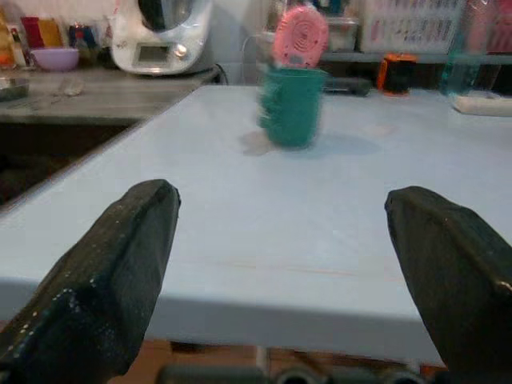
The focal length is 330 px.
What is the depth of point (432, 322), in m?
0.078
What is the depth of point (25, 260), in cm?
22.3
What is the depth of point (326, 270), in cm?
21.8
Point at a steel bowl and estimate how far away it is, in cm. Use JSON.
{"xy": [13, 87], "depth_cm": 68.6}
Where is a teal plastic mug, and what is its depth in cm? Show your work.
Position in the image: (296, 114)
Endpoints: (261, 101), (318, 111)
Apparent size = √((318 − 261)² + (111 − 101)²) = 58 px
Real size ≈ 7.0 cm
Distance = focal length × real size / apparent size = 330 × 7.0 / 58 = 39.8 cm
